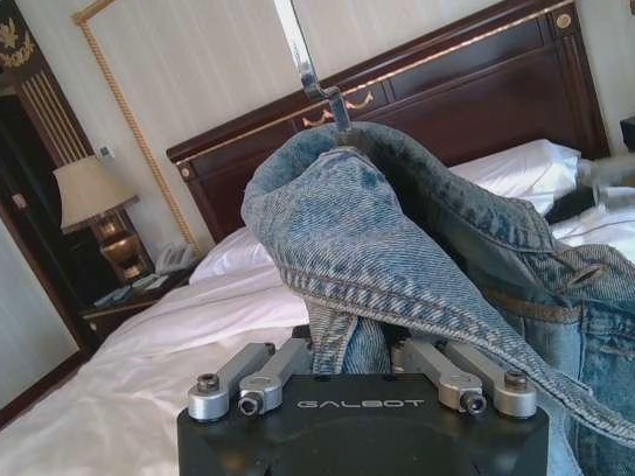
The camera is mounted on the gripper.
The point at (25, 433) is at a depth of 1.3 metres.
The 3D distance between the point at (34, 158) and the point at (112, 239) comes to 1.4 metres.
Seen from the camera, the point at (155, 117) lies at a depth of 2.4 metres.
